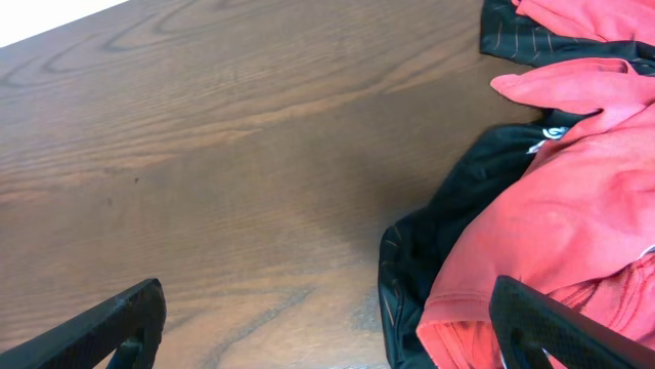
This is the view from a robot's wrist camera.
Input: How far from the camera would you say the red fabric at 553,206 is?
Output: approximately 23.6 centimeters
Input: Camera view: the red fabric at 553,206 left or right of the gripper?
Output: right
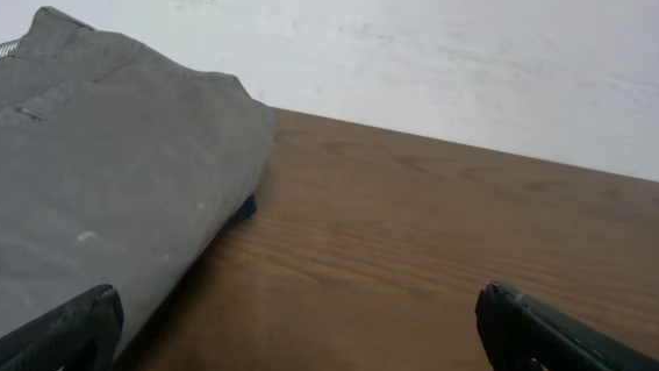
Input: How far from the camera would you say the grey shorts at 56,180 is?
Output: approximately 21.3 centimeters
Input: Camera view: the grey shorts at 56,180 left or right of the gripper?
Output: left
